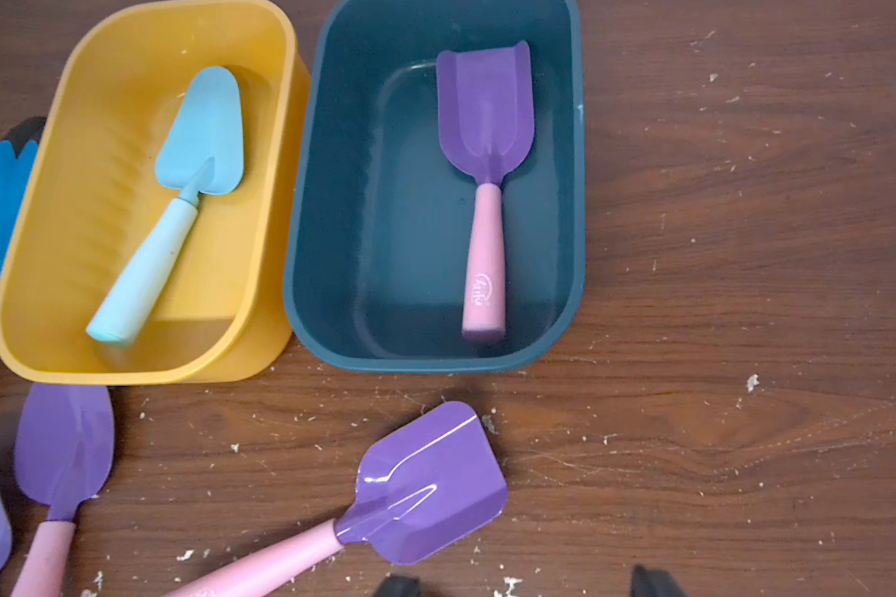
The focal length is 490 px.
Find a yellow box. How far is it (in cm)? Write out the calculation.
Position in the image: (32, 245)
Opposite edges: (29, 181), (292, 199)
Span in the image = √((292 - 29)² + (199 - 181)²) = 264 px
Real span ≈ 17.2 cm
Depth = focal length × real span / span in the image = 490 × 17.2 / 264 = 31.9 cm
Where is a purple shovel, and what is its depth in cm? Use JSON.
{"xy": [486, 116], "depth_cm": 34.7}
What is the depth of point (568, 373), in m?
0.32
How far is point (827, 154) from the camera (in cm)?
34.0
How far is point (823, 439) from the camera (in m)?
0.29
